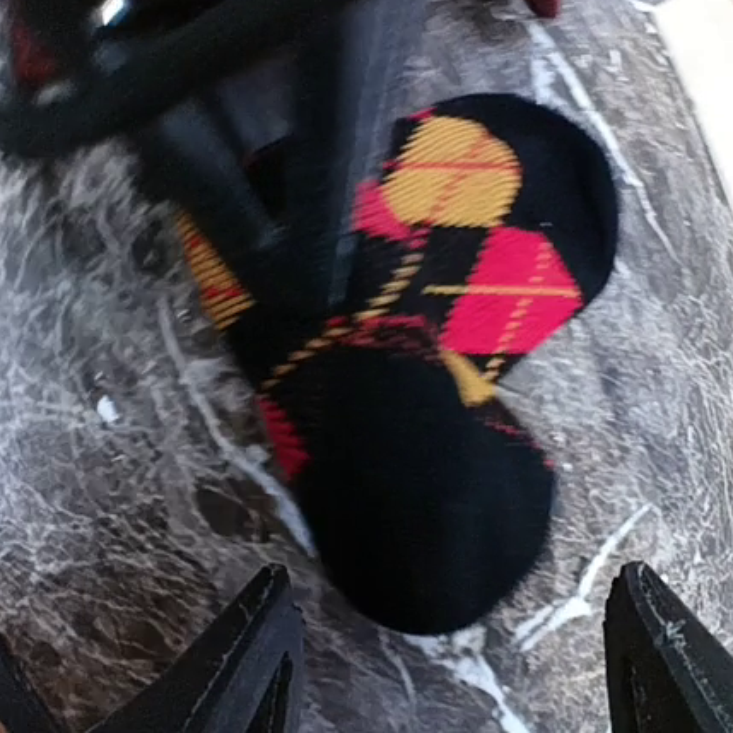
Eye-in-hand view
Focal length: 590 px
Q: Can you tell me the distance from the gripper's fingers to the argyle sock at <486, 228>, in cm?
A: 9.8 cm
